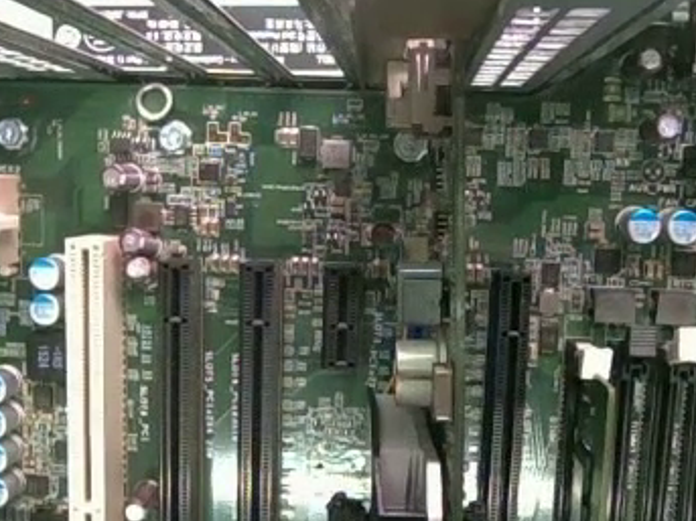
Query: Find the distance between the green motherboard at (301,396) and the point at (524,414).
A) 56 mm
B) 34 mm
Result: A)
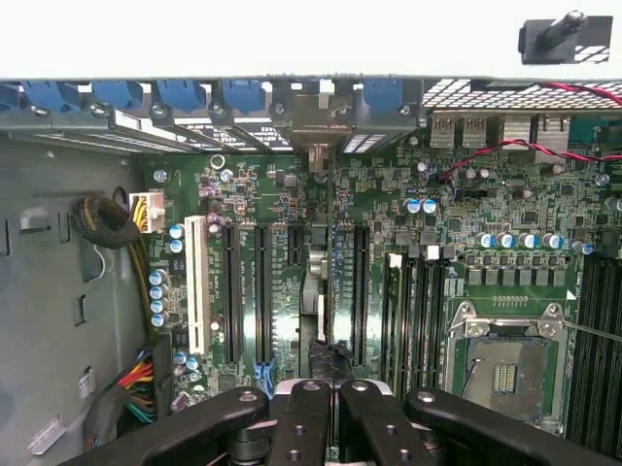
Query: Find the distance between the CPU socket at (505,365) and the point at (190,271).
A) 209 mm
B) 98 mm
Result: A)
